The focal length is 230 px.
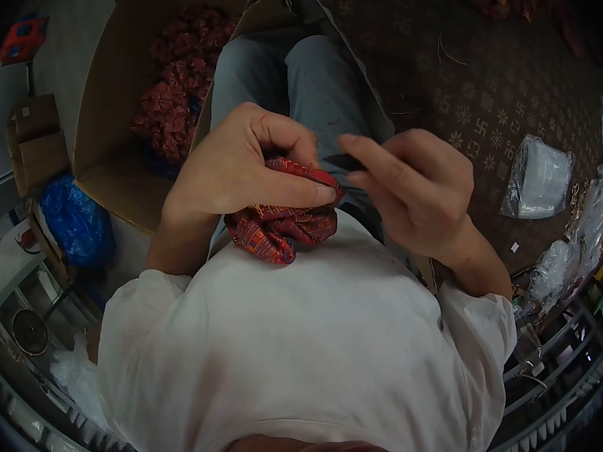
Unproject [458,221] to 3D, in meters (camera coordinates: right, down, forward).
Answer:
(0.097, -0.003, 0.119)

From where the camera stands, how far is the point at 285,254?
164 mm

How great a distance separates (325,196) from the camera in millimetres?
145

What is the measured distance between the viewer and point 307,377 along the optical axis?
5.24 inches

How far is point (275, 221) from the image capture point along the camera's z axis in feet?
0.536

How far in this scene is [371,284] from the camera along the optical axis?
17.7 cm

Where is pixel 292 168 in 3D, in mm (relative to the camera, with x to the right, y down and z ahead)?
(-5, -35, 139)

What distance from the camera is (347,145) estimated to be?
0.436ft

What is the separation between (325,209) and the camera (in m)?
0.172

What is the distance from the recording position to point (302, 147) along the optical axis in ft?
0.449

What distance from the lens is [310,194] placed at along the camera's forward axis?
0.138 metres
